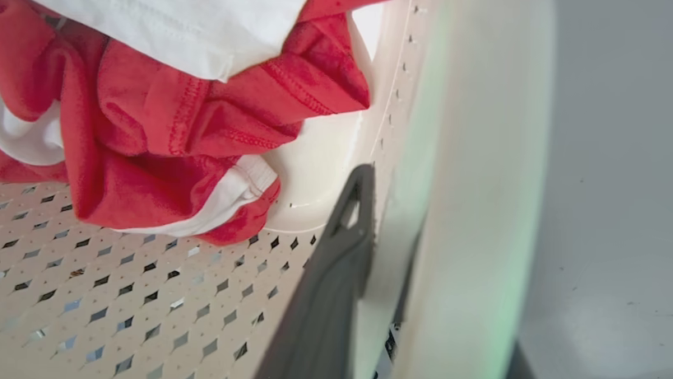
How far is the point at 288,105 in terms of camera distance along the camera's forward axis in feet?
0.61

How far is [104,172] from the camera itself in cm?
19.1

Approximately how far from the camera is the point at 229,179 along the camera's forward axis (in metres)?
0.20

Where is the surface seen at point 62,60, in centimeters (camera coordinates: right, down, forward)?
(-11.1, -5.2, 17.2)

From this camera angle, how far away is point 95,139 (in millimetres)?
183

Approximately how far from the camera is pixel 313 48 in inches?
7.32

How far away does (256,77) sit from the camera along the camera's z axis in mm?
178

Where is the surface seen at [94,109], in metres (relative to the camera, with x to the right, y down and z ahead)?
(-0.101, -0.034, 0.179)

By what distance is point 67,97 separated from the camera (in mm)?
172

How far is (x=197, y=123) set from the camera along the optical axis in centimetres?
17.9

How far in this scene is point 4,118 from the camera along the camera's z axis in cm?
17.4
